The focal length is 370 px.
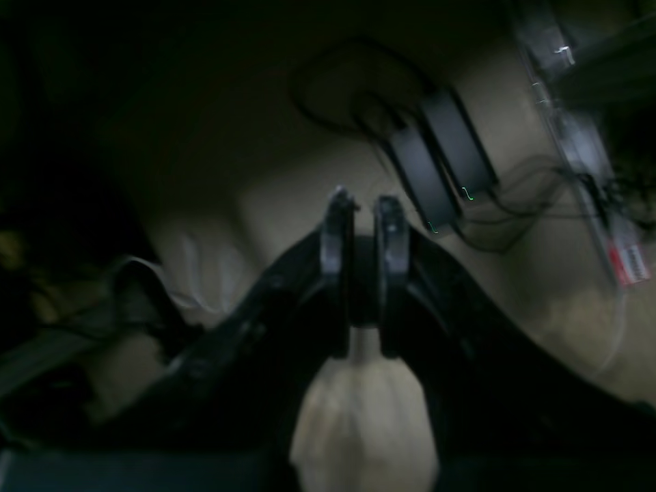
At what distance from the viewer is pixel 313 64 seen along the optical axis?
429mm

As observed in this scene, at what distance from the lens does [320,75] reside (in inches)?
16.89

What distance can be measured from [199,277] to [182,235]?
6.4cm

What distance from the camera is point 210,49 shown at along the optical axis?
1.513ft

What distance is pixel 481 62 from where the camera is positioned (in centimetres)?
37.5

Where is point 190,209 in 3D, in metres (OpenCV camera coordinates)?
(-0.185, -0.050, 0.529)

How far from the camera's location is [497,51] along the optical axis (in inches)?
14.45

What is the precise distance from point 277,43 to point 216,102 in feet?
0.34

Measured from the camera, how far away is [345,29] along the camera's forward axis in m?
0.41

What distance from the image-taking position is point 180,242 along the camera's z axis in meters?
0.55

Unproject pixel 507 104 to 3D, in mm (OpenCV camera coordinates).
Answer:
(190, -151, 376)

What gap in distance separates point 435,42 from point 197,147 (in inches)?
12.45

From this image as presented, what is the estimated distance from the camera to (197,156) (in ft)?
1.66

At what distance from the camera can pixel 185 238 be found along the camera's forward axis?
0.54m

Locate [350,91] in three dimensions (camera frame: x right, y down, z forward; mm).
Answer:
(27, -176, 423)
